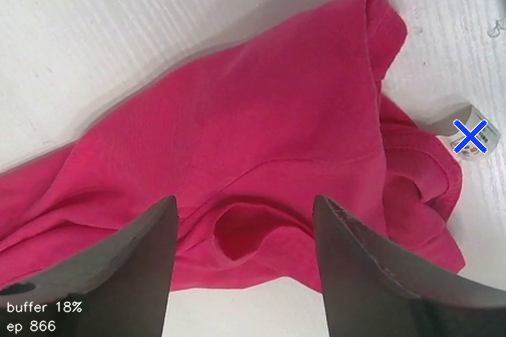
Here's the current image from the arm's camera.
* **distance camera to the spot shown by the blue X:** 22.2cm
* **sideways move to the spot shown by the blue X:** right by 11.6cm
